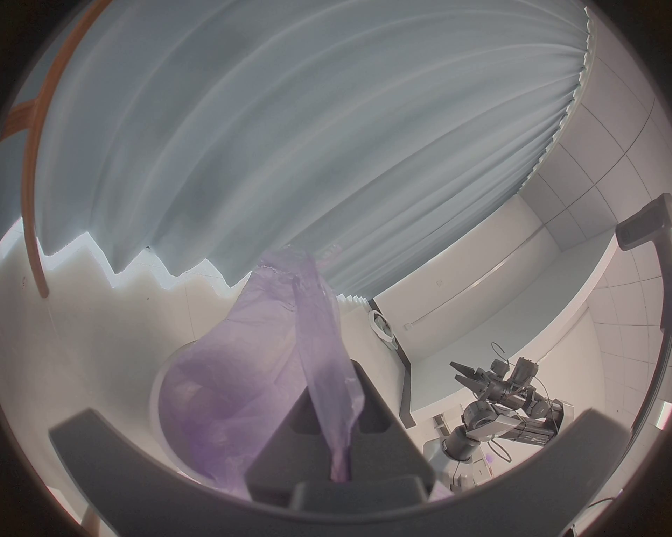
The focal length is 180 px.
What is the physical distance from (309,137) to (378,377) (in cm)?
152.3

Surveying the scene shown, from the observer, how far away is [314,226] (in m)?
0.676

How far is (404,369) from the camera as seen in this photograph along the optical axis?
2.009 m

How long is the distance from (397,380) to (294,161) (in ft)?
6.386

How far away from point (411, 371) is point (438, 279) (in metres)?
1.200

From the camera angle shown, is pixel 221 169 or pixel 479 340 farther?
pixel 479 340

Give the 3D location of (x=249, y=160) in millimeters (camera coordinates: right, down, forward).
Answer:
(-167, -209, 298)

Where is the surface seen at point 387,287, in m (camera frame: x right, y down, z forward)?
(0.656, 0.238, 2.246)

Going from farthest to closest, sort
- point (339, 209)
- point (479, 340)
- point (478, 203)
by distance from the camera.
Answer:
point (479, 340) > point (478, 203) > point (339, 209)

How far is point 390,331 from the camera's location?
2048 mm

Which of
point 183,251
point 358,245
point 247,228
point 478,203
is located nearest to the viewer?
point 183,251

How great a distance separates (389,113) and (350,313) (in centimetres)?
139.5

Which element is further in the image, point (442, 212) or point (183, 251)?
point (442, 212)

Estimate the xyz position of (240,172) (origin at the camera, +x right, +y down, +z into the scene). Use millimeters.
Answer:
(-186, -188, 306)

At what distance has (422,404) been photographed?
114.1 centimetres

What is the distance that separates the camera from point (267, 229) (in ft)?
1.678

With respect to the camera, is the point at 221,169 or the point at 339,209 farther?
the point at 339,209

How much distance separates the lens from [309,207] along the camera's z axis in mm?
491

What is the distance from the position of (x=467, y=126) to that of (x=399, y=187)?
0.382 m

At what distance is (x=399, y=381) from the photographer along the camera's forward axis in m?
1.609

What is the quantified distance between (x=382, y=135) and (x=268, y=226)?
1.347 ft

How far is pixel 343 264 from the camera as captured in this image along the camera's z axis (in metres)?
0.995

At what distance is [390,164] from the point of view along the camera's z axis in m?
0.457
